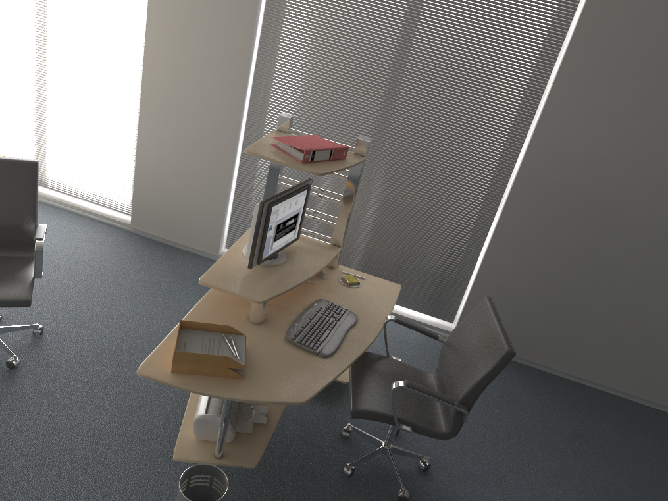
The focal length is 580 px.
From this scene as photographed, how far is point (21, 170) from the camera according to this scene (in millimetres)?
3228

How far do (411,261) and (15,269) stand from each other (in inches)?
105

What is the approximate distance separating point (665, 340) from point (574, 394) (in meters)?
0.74

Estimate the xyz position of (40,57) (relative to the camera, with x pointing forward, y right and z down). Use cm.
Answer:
(455, -229, -150)

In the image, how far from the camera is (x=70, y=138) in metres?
4.78

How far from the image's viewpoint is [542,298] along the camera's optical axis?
4283 millimetres

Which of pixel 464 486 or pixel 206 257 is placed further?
pixel 206 257

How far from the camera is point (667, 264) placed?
3974mm

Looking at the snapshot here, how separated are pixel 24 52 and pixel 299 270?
311cm

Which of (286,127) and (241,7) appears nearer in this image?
(286,127)

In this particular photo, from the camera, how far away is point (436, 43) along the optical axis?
3820mm

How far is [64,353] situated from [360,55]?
2682mm

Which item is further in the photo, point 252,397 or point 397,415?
point 397,415

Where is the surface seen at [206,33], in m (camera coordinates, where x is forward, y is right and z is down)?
(4.09, -0.89, -1.52)

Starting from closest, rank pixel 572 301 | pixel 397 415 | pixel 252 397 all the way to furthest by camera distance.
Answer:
pixel 252 397, pixel 397 415, pixel 572 301

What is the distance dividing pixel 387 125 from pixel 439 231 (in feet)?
2.87

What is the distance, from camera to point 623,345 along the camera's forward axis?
4280mm

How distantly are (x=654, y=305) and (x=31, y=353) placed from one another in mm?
4088

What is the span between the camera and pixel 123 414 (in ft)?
10.4

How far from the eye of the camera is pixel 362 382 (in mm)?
3019

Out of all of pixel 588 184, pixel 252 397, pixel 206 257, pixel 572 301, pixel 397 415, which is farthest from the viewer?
pixel 206 257

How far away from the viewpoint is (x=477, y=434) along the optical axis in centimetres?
369

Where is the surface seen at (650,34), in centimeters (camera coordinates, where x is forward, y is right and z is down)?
(346, 187, -128)
